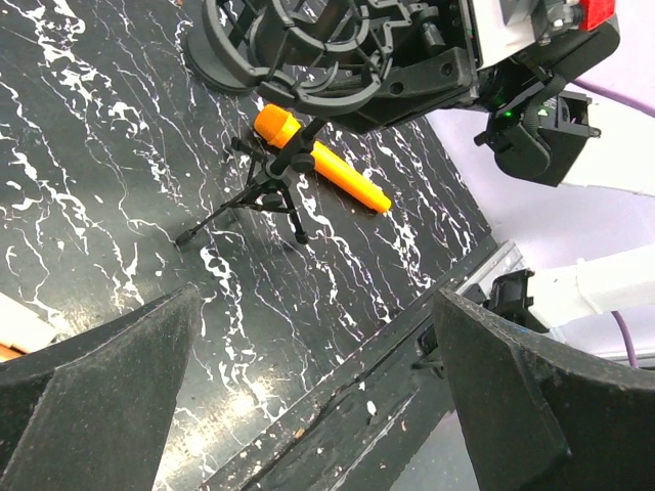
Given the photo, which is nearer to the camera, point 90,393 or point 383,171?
point 90,393

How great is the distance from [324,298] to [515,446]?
0.432m

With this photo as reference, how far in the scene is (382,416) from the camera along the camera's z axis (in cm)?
50.9

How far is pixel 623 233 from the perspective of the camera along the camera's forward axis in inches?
27.44

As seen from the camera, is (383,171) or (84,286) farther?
(383,171)

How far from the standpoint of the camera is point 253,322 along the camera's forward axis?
45.1 centimetres

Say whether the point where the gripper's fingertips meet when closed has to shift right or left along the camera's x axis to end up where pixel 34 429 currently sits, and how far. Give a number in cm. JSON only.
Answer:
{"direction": "left", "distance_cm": 4.5}

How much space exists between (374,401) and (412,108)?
0.374m

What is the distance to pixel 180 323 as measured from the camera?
13.2cm

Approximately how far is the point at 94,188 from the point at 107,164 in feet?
0.107

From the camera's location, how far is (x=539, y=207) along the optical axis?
76.9cm

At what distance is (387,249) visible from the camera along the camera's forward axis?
0.616 meters

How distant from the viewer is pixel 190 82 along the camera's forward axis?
51.4 centimetres

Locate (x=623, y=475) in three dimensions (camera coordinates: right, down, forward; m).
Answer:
(0.047, 0.035, 0.062)

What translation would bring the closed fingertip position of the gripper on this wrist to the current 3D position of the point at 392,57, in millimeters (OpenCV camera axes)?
(50, -145, 115)

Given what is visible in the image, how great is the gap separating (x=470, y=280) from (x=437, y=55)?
53.8 centimetres

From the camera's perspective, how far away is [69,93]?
0.420 meters

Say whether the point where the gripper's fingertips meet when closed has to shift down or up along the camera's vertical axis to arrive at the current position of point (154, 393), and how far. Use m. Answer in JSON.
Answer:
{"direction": "down", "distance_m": 0.022}

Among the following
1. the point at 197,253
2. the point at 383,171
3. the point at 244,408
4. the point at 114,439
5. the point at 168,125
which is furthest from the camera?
the point at 383,171

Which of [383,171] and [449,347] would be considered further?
[383,171]

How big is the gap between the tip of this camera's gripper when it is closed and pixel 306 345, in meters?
0.345

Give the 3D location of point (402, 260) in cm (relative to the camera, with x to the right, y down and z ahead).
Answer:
(12.9, 1.8, 62.8)

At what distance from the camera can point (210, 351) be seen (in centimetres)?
41.4

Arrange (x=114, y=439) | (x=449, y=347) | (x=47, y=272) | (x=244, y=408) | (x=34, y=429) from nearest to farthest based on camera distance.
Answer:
(x=34, y=429) < (x=114, y=439) < (x=449, y=347) < (x=47, y=272) < (x=244, y=408)

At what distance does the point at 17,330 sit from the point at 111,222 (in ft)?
0.430

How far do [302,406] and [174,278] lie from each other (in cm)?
20.2

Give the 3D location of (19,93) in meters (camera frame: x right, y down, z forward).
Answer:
(-0.297, -0.154, 0.392)
